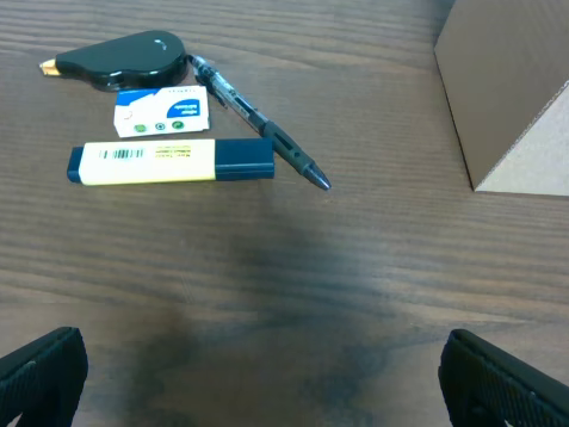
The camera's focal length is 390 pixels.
If an object sitting exactly at the photo's centre swapped places with the black tape dispenser, which way would that object move, left or right?
left
Would a person facing the camera need to reach to their right to get the blue-and-white eraser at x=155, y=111?
yes
The blue-and-white eraser would end up on which side, left or right, if the picture were turned through 180°?
right
